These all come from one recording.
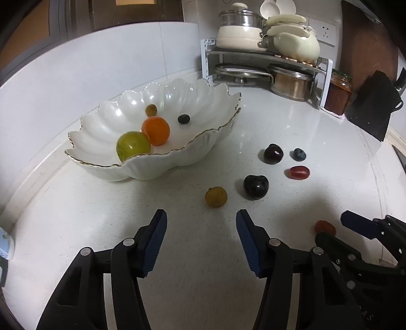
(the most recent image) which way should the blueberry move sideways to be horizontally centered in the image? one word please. left
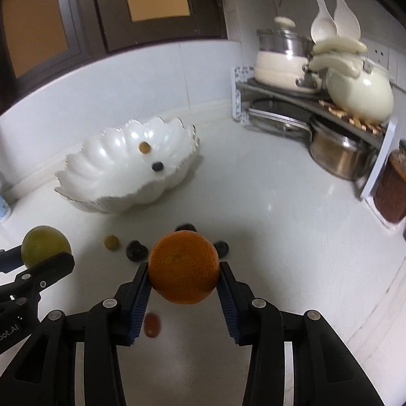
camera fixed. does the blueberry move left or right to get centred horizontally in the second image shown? right
